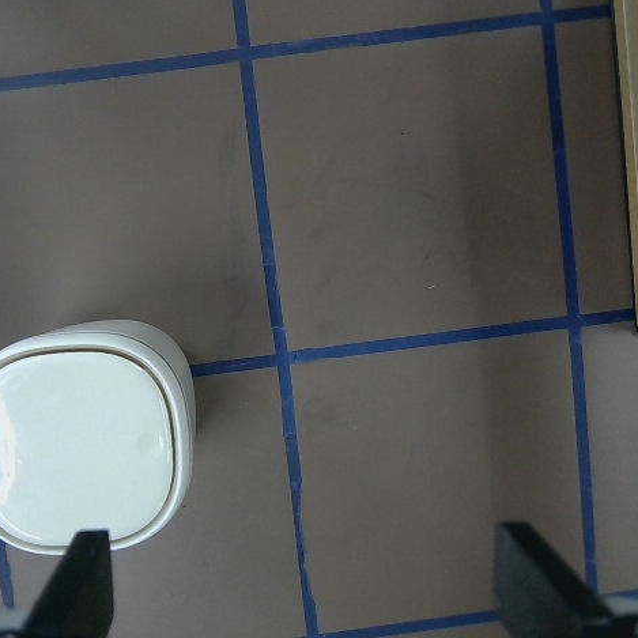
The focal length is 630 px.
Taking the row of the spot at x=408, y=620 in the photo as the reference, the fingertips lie above it.
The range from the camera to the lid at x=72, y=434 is 14.4 in.
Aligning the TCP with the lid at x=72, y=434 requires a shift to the left.
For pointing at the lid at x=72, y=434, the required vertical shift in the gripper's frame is down.
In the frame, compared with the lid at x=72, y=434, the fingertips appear lower.
